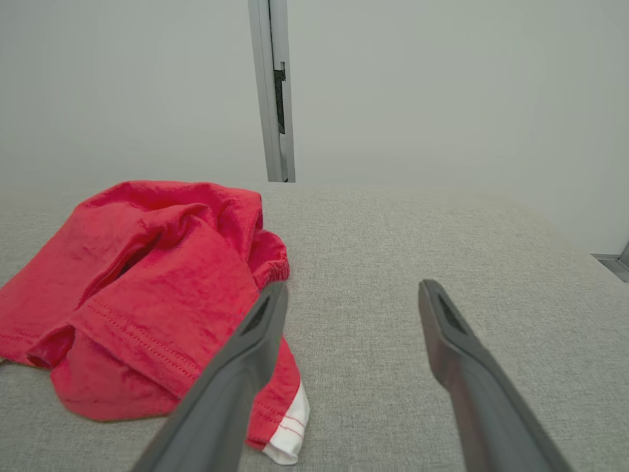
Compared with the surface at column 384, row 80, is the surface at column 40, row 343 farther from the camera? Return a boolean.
False
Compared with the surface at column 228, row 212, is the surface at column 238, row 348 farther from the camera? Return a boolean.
False
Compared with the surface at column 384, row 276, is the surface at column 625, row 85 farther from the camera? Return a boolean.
True
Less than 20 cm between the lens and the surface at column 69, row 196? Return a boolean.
False
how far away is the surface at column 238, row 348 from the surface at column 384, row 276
20.7 cm.
